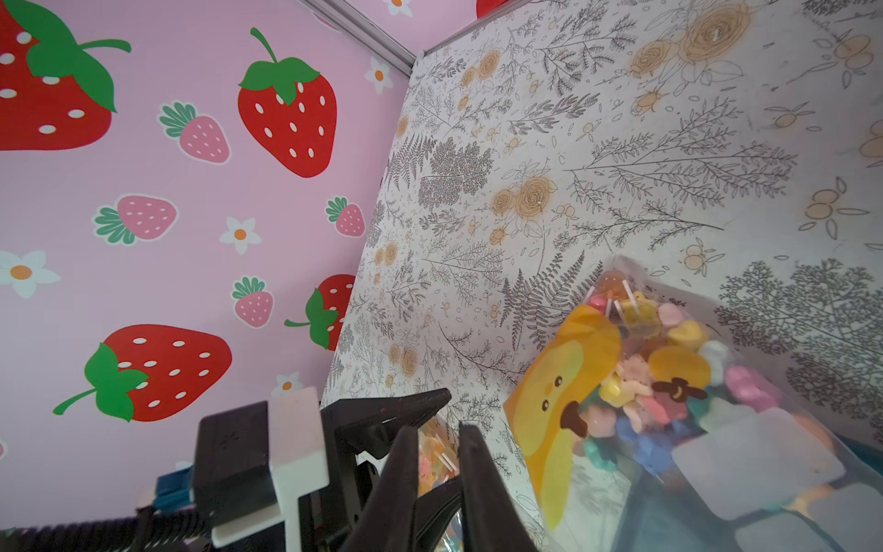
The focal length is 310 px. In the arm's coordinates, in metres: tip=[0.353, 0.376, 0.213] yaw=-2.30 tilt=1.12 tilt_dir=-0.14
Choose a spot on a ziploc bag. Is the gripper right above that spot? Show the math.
Ziploc bag: pixel (639, 397)
Spot straight below the gripper: (438, 446)
Gap right in the picture ≈ 0.013 m
Gap up in the picture ≈ 0.016 m
Picture right, in the arm's axes = (cos(yaw), sin(yaw)) = (cos(-2.30), sin(-2.30)) = (-0.666, -0.746)
Picture up, in the arm's axes = (-sin(yaw), cos(yaw)) = (0.746, -0.666)
Move = gap right × picture right + gap up × picture up = 0.013 × (-0.666, -0.746) + 0.016 × (0.746, -0.666) = (0.003, -0.020) m
Target = tip + move = (0.353, 0.376) + (0.003, -0.020) = (0.356, 0.356) m
Length of the move = √(0.003² + (-0.020)²) = 0.02022 m
Lined up (within 0.02 m)? 0.02022 ≥ 0.02, so no
